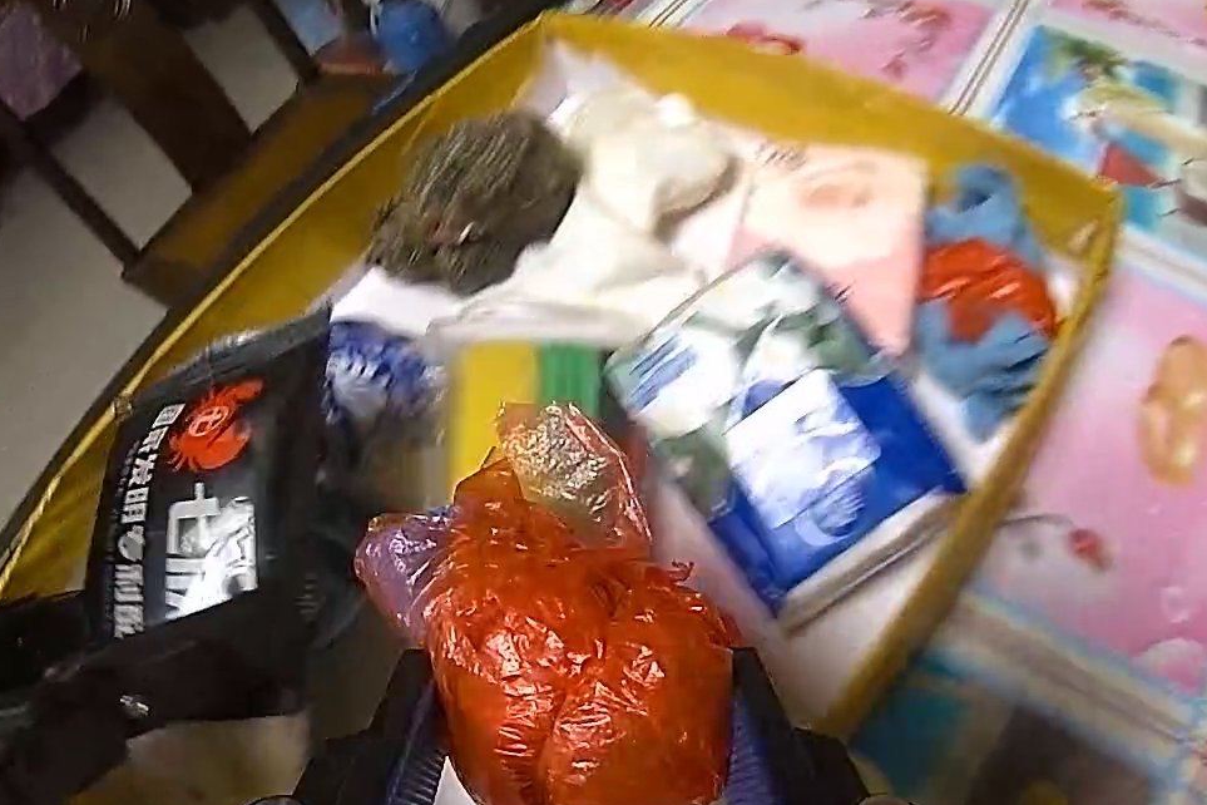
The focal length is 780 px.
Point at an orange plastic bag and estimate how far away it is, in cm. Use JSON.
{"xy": [583, 675], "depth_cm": 10.8}
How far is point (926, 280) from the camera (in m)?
0.18
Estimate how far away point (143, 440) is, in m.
0.16
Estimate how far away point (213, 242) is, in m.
0.82
